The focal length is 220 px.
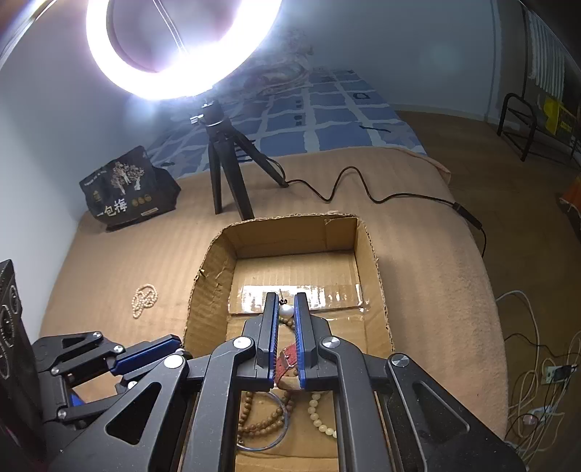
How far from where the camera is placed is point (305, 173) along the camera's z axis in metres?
0.390

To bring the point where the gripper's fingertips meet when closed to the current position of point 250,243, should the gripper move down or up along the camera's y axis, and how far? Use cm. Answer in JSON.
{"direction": "up", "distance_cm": 3.4}

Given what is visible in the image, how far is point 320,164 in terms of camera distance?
0.396 m

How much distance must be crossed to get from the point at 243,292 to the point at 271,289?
0.035 metres

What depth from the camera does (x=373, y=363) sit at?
0.227 feet

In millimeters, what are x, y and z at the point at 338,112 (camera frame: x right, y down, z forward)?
(157, -387, 580)

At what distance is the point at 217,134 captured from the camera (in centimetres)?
23.9

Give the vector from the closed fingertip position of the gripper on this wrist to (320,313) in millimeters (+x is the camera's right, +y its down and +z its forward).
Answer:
(36, 42, 100)

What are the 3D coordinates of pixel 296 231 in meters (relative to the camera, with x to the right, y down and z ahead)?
(0.012, -0.011, 0.256)

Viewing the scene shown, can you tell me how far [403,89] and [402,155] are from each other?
123.9 centimetres

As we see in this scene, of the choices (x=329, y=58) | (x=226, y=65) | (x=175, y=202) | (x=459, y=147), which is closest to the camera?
(x=226, y=65)

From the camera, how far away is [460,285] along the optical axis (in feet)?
0.689

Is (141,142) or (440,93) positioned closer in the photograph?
(141,142)

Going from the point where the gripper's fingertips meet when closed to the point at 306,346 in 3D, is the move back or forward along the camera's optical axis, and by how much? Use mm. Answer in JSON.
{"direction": "back", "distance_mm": 52}

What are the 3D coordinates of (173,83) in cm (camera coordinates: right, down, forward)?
(-12.4, -17.4, 17.8)

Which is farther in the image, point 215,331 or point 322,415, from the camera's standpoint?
point 215,331

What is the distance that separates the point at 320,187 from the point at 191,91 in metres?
0.246

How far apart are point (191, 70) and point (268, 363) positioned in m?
0.258

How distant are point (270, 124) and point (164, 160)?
0.365 metres

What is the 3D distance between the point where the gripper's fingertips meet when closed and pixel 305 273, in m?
0.135

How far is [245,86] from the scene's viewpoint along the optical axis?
798 millimetres

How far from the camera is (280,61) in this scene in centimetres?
70.0

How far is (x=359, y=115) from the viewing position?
0.546 m

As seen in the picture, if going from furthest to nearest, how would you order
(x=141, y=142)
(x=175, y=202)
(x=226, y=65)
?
(x=141, y=142)
(x=175, y=202)
(x=226, y=65)

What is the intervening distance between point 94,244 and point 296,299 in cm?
59.5

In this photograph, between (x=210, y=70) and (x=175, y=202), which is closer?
(x=210, y=70)

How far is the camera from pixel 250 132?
59.9cm
